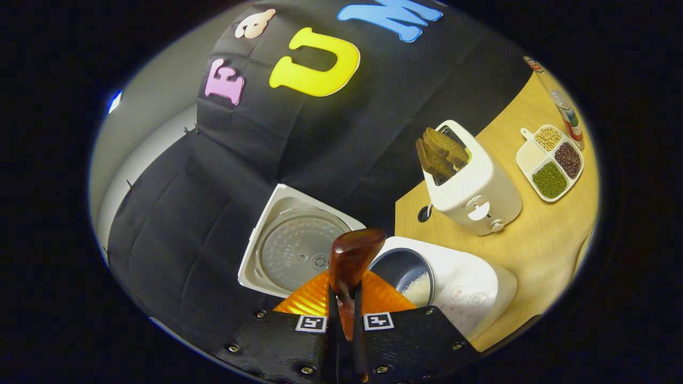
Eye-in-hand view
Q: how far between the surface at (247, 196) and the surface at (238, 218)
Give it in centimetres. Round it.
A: Around 17 cm, point to point.
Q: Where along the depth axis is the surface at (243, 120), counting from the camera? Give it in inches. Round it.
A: I'd estimate 26 in.
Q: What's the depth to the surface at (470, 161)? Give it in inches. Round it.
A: 8 in.
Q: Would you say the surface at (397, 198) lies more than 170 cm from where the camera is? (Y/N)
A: N
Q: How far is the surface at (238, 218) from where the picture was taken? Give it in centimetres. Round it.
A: Looks like 90 cm.
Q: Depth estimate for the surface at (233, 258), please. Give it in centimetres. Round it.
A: Close to 75 cm.
